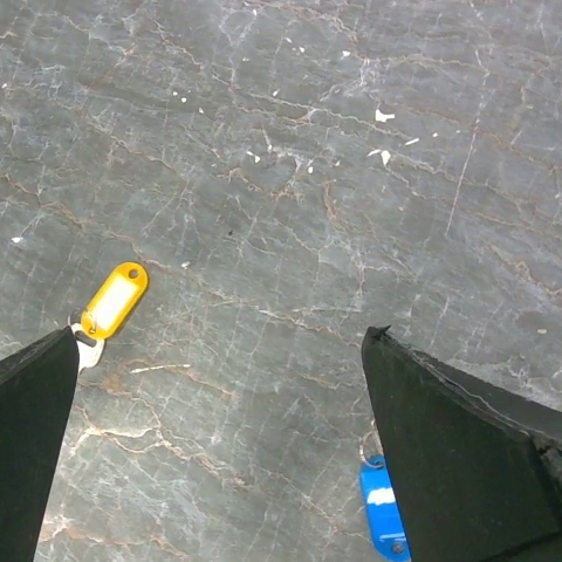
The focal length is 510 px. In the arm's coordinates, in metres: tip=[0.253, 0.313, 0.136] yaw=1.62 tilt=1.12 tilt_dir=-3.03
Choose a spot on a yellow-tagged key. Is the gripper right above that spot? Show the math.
Yellow-tagged key: pixel (118, 295)
Where the gripper would land: (251, 367)
Error right in the picture ≈ -0.073 m
Error up in the picture ≈ 0.041 m
Picture right, in the arm's axes = (cos(yaw), sin(yaw)) = (cos(1.62), sin(1.62)) = (-0.049, 0.999)
Picture up, in the arm's axes = (-sin(yaw), cos(yaw)) = (-0.999, -0.049)
Move = error right * picture right + error up * picture up = -0.073 * (-0.049, 0.999) + 0.041 * (-0.999, -0.049) = (-0.037, -0.075) m
Target = tip + move = (0.253, 0.313) + (-0.037, -0.075) = (0.216, 0.238) m
Length of the move = sqrt((-0.037)^2 + (-0.075)^2) = 0.084 m
Lined up (within 0.02 m)? 0.084 >= 0.02, so no
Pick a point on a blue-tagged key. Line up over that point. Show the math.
Blue-tagged key: pixel (377, 486)
Where the gripper would land: (251, 367)
Error right in the picture ≈ 0.061 m
Error up in the picture ≈ -0.058 m
Picture right, in the arm's axes = (cos(yaw), sin(yaw)) = (cos(1.62), sin(1.62)) = (-0.049, 0.999)
Picture up, in the arm's axes = (-sin(yaw), cos(yaw)) = (-0.999, -0.049)
Move = error right * picture right + error up * picture up = 0.061 * (-0.049, 0.999) + (-0.058) * (-0.999, -0.049) = (0.055, 0.064) m
Target = tip + move = (0.253, 0.313) + (0.055, 0.064) = (0.308, 0.377) m
Length of the move = sqrt(0.055^2 + 0.064^2) = 0.084 m
Lined up already (within 0.02 m)? 0.084 >= 0.02, so no
